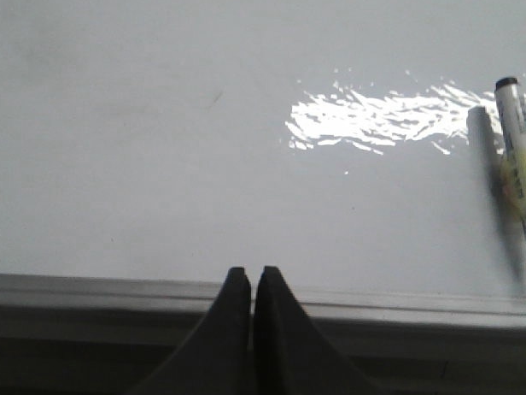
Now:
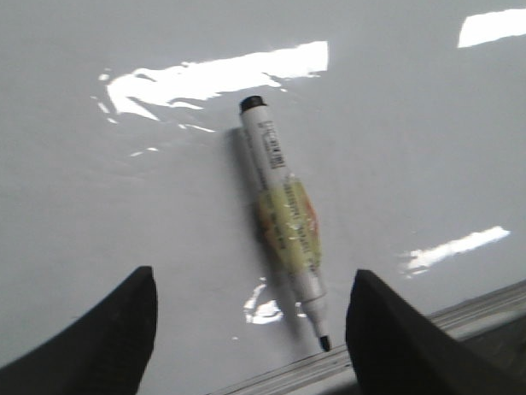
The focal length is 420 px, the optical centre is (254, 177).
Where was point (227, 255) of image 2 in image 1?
[465, 199]
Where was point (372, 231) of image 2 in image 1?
out of view
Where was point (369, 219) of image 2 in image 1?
out of view
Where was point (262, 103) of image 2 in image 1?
[516, 81]
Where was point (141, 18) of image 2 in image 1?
[420, 21]
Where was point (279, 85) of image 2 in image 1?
out of view
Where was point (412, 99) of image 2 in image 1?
out of view
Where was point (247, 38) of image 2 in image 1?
[502, 40]
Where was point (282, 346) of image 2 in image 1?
[504, 281]
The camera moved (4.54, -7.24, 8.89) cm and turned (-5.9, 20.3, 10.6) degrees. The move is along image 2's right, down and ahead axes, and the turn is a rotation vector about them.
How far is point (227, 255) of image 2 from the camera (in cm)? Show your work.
In image 1: (465, 199)
Lens distortion: small
Without the rotation = (465, 199) rotated by (5.9, -20.3, -10.6) degrees = (299, 133)
Parallax in y = 133 - 255 = -122 px
Pixels from centre = 133 - 177 = -44 px
Depth = (focal length * move down - pixels from centre * move ahead) / parallax = (420 * (-7.24) - (-44) * 8.89) / (-122) = (-3040.8 - (-391.16)) / (-122) = -2649.64 / (-122) = 21.7 cm
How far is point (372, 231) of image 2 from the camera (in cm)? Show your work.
In image 1: out of view, so can't triangulate
Estimated depth ~ 24.4 cm
